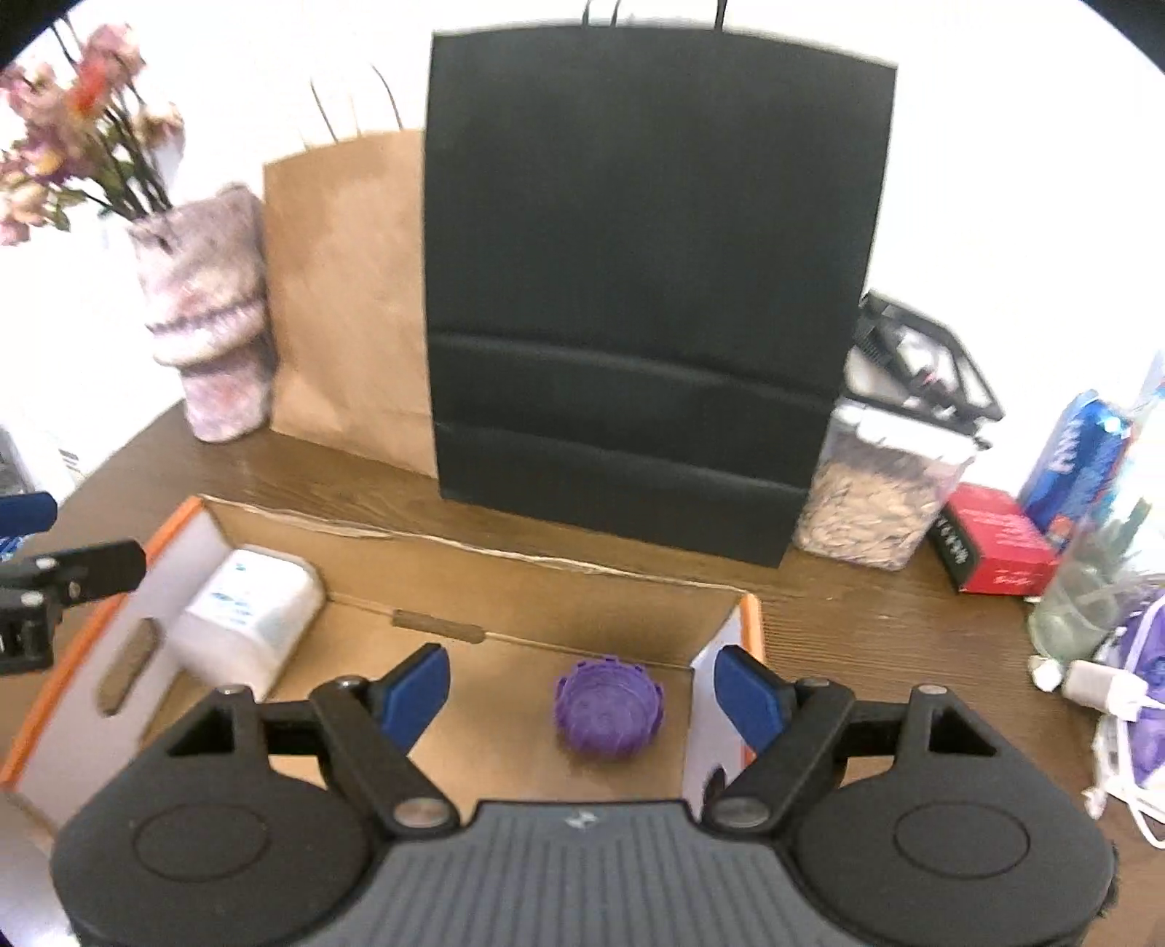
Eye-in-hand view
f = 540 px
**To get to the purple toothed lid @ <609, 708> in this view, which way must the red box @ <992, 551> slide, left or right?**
Left

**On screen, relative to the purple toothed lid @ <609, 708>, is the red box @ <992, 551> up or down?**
Up

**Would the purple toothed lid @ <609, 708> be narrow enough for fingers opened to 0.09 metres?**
Yes

